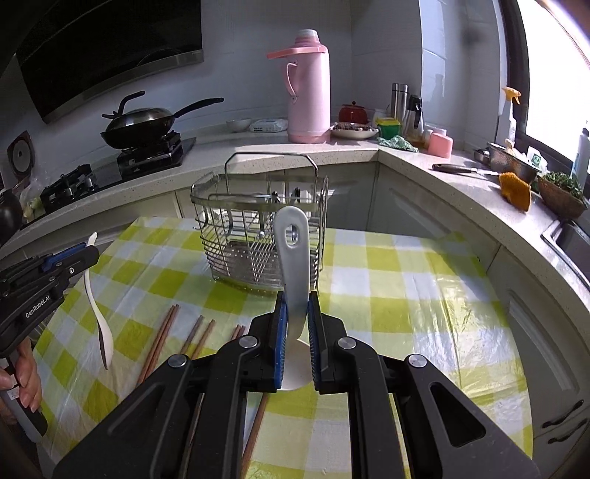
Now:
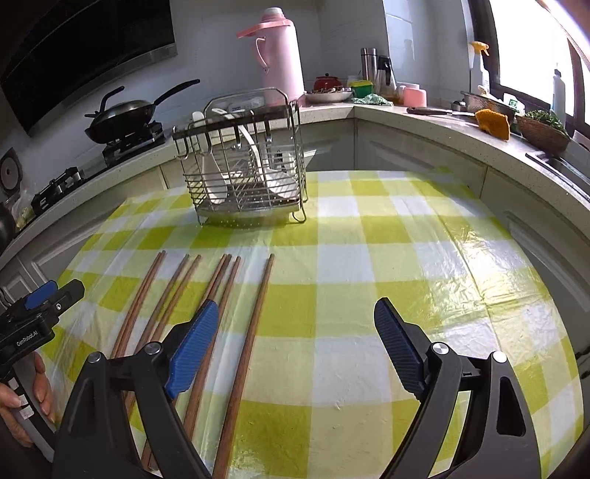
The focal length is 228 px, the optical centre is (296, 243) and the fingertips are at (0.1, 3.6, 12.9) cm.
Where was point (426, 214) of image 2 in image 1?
[433, 299]
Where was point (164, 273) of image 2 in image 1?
[178, 331]
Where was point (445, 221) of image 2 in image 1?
[448, 308]
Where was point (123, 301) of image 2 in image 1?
[137, 350]
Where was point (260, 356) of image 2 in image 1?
[268, 428]
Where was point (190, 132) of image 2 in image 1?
[211, 203]
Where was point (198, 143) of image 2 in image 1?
[219, 218]
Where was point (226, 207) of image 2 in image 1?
[241, 275]
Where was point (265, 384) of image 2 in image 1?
[270, 450]
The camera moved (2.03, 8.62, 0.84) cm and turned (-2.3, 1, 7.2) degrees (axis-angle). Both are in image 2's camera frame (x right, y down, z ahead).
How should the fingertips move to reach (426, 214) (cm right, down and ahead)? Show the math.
In image 1: (433, 299)
Lens distortion: too large to triangulate
Estimated depth ≈ 28.6 cm
Right of the camera ≈ 18.6 cm
Down from the camera ≈ -4.1 cm
Offset = (right, down, depth) − fingertips = (18.6, -4.1, 28.6) − (0.1, 3.6, 12.9) = (18.5, -7.7, 15.7) cm
Between the fingers? no
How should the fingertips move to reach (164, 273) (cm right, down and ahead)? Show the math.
In image 1: (178, 331)
Lens distortion: too large to triangulate
Estimated depth ≈ 25.0 cm
Right of the camera ≈ -16.6 cm
Down from the camera ≈ 3.8 cm
Offset = (right, down, depth) − fingertips = (-16.6, 3.8, 25.0) − (0.1, 3.6, 12.9) = (-16.7, 0.2, 12.1) cm
Between the fingers? no
